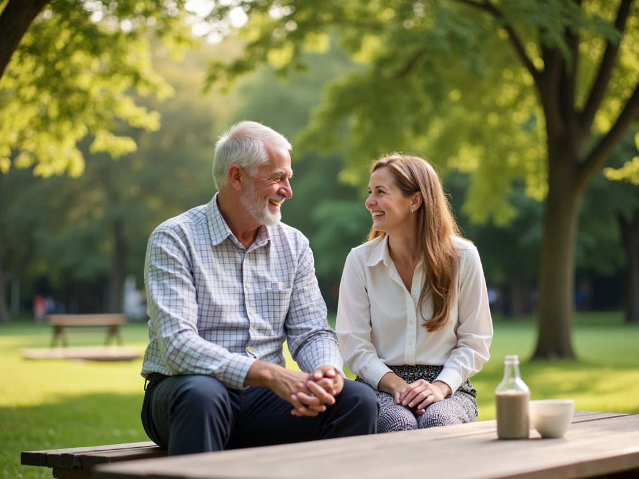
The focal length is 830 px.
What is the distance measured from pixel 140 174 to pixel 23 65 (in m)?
32.4

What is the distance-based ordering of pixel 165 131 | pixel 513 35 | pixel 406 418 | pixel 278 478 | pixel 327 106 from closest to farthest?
pixel 278 478 < pixel 406 418 < pixel 513 35 < pixel 327 106 < pixel 165 131

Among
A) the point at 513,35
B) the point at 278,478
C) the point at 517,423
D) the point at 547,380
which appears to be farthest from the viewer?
the point at 513,35

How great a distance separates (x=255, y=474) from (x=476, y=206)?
17569mm

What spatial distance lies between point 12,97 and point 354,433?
9.93 meters

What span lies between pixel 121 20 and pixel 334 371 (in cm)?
866

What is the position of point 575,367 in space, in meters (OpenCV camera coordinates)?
(4.15, 2.08, 13.43)

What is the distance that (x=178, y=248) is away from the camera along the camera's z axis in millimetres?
3883

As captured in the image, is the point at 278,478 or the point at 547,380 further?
the point at 547,380

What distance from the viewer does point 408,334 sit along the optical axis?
174 inches

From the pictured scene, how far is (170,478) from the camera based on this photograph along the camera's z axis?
7.36ft

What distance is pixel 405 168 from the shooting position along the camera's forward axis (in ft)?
15.0

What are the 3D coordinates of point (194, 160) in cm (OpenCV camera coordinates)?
(-662, -418, 4375)

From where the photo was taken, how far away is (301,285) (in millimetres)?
4250

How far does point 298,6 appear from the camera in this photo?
544 inches

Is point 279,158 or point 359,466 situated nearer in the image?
point 359,466

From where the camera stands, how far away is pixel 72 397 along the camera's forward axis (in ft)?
35.3

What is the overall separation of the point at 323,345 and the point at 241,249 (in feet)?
2.05

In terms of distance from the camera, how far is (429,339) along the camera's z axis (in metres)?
4.43

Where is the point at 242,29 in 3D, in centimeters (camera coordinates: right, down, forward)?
(-135, -368, 1450)

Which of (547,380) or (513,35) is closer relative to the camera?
(547,380)

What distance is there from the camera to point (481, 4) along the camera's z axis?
13.5 m

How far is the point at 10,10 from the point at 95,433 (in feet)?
12.4
